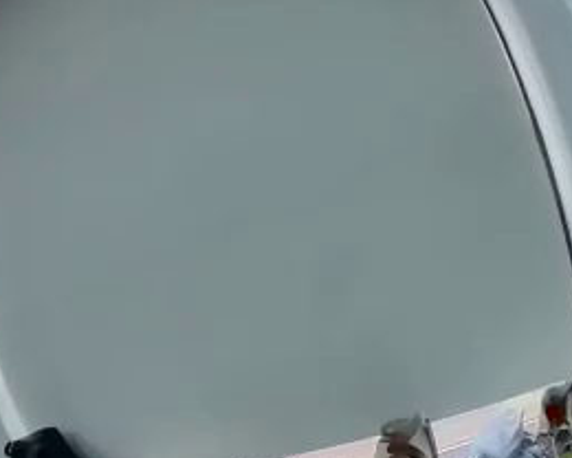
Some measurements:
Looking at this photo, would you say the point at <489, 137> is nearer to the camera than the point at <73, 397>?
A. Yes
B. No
A.
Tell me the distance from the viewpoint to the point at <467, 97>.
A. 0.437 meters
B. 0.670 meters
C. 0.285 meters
B.
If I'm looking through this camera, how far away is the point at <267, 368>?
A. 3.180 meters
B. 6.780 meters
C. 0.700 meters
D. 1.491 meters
C.
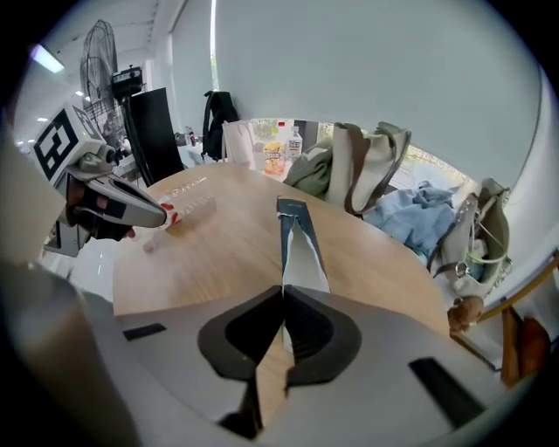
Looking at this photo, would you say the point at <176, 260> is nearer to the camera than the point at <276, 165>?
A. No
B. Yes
B.
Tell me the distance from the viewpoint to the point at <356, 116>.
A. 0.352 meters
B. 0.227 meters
A.
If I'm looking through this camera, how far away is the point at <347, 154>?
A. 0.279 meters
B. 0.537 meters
A.
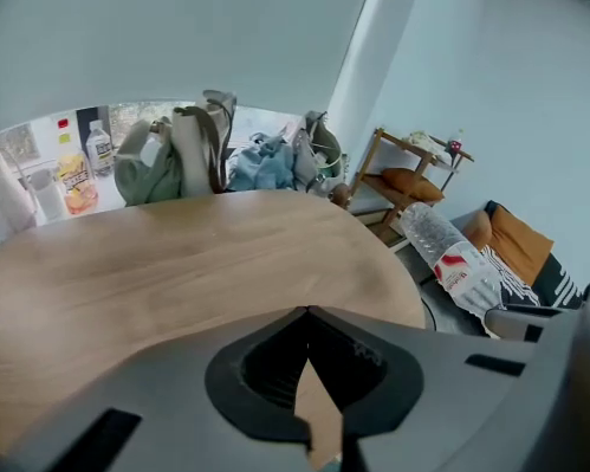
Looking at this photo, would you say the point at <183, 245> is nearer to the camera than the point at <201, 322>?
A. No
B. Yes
A.
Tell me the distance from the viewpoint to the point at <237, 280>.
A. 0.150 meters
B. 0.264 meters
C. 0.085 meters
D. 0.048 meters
B.
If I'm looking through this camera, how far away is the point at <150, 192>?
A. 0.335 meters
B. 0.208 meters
A.
